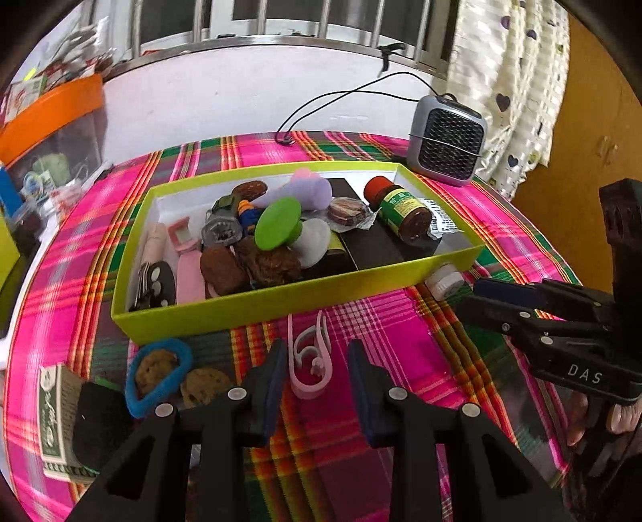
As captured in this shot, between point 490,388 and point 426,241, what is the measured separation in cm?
12.5

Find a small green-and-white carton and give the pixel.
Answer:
(54, 414)

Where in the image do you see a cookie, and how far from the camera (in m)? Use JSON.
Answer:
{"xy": [159, 376], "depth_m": 0.097}

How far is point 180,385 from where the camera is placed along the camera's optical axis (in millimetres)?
96

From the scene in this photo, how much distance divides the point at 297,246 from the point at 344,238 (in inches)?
1.58

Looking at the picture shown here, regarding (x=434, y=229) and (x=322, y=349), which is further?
(x=434, y=229)

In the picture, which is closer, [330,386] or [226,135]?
[330,386]

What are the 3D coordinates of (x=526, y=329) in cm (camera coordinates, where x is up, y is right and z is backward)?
(-2.5, 11.1, -9.5)

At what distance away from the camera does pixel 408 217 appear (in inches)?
6.36

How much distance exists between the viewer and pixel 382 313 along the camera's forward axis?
0.163m

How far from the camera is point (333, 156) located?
1.111 ft

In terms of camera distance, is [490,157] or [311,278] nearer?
[311,278]

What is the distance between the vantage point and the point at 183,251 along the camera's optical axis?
143 mm

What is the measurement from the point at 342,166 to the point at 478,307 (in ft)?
0.644

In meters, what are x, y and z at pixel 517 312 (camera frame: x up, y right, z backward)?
(-0.017, 0.112, -0.104)

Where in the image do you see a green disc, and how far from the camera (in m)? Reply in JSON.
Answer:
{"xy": [279, 225], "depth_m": 0.126}

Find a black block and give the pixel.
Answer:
(100, 418)

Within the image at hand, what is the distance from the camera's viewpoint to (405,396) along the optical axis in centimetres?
7.5

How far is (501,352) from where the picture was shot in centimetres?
14.7

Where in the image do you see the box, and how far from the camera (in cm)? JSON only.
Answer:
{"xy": [301, 297], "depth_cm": 14.0}

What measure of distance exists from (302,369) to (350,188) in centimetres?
16.1

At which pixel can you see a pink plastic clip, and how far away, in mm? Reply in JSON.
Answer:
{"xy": [311, 361], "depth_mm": 136}

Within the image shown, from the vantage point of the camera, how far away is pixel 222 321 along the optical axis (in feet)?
0.437
